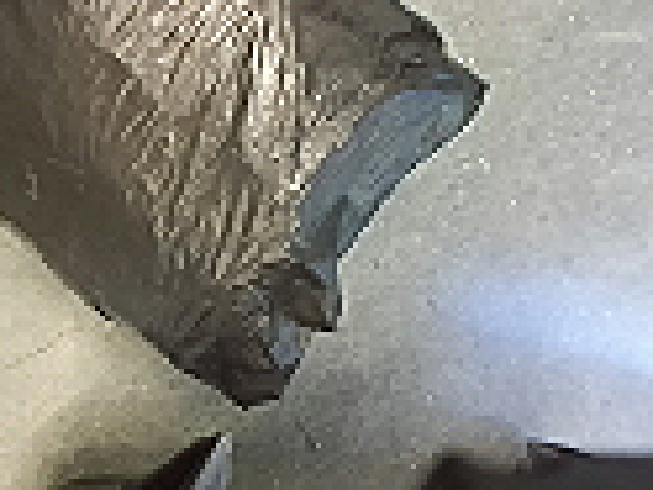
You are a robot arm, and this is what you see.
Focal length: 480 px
**The grey floor at <566, 245>: how much farther than the trash bag at <155, 155> in centimetres?**
48.5 cm

**Estimate the depth separation of the spot at pixel <466, 371> relative to the spot at pixel <302, 150>. Answer in centimetres.**
38.1 cm

**From this vantage point, how far off is the spot at pixel <239, 118> in centimetres?**
23.7 cm

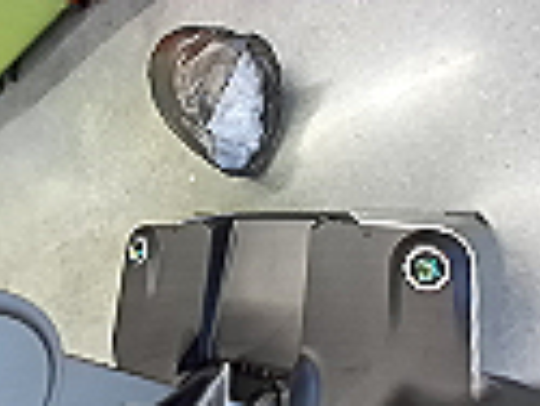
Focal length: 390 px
**The spot at pixel <66, 140>: how much farther than the dark trash bag at <218, 101> in centimetres?**
62.3 cm

**Estimate the depth separation of the spot at pixel <28, 79> relative to the spot at pixel <239, 244>. Answer in centimetres.**
89.0 cm

**From this vantage point, how far off is the spot at pixel <222, 222> in centimetres?**
72.2 cm

